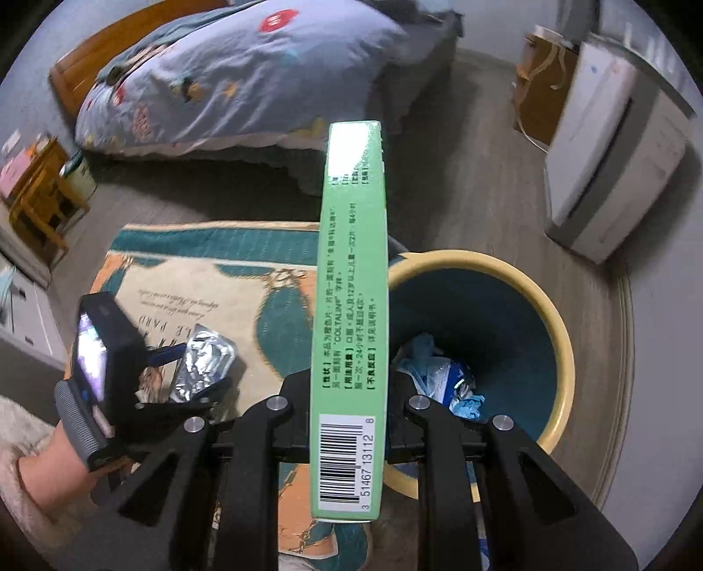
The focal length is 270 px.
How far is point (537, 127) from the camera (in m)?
0.810
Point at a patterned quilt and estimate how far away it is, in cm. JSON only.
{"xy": [246, 75], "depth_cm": 34.0}
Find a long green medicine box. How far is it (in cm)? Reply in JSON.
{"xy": [352, 308], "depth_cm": 7.0}
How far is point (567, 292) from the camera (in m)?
0.525
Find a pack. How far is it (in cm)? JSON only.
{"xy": [202, 365], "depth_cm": 24.2}
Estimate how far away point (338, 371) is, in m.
0.066
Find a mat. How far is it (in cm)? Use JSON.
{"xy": [189, 272], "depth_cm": 34.0}
